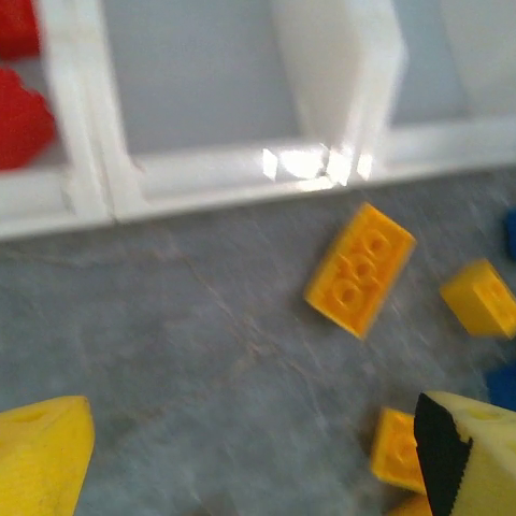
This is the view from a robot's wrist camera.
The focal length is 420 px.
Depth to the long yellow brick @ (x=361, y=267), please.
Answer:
0.223 m
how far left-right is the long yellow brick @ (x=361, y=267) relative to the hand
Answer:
right by 0.058 m
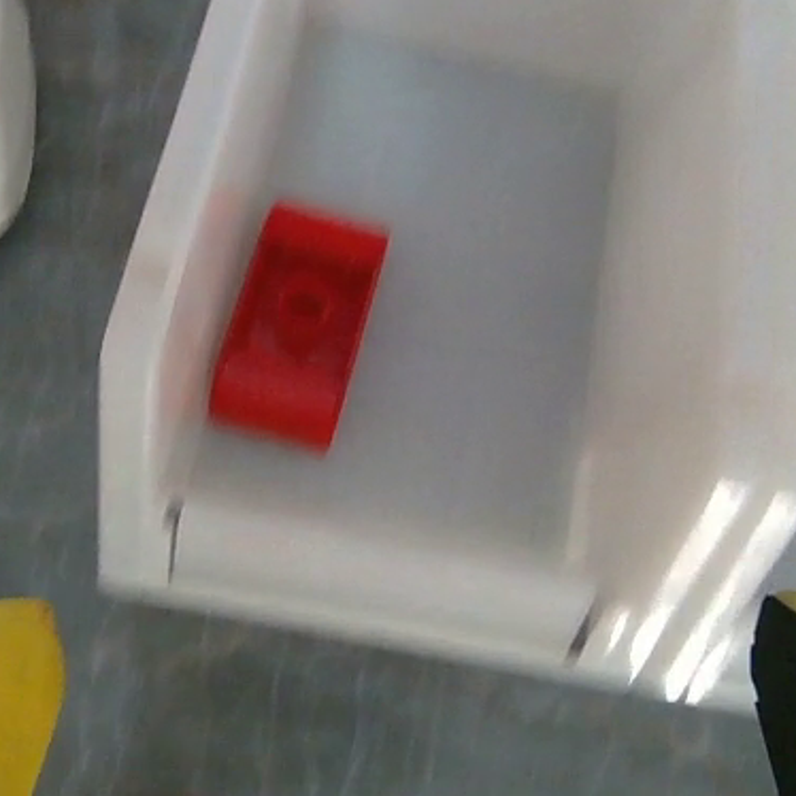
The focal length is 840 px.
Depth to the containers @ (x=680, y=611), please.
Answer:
0.173 m
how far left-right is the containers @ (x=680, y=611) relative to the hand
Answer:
right by 0.059 m
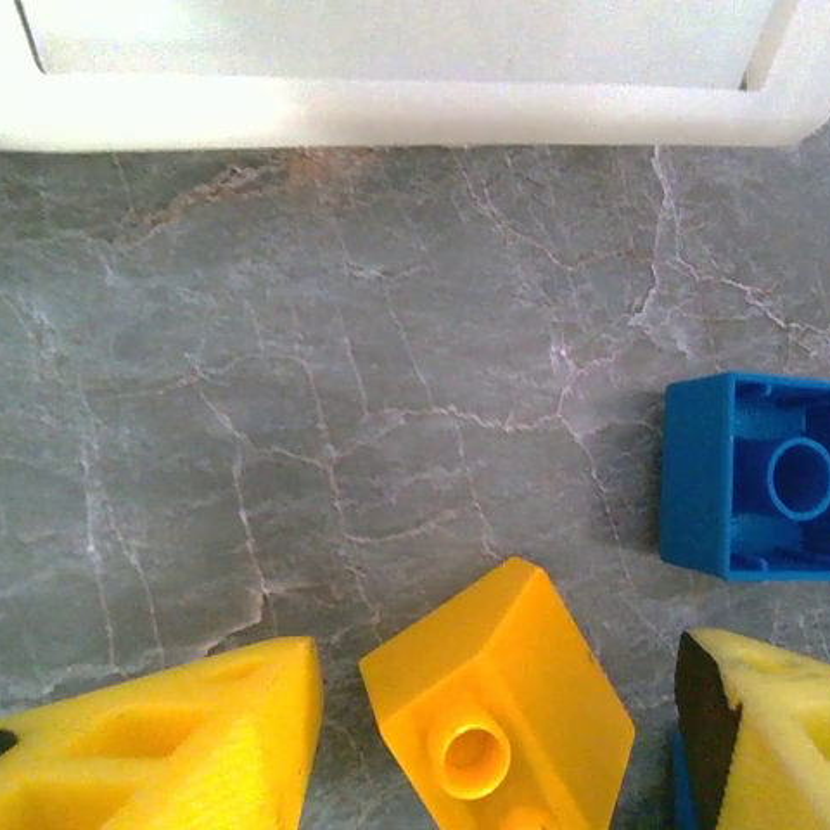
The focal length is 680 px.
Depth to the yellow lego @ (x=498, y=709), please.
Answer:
0.085 m
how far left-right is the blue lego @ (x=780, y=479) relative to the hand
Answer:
right by 0.048 m
